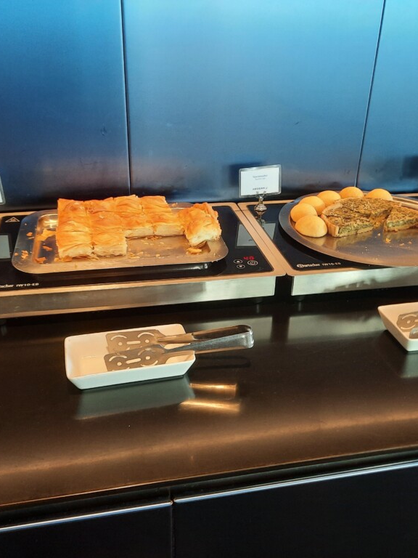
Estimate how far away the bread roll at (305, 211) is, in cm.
117.8
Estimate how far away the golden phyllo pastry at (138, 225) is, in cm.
106.3
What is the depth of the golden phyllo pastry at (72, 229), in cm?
99.9
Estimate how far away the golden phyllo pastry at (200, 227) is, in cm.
105.0
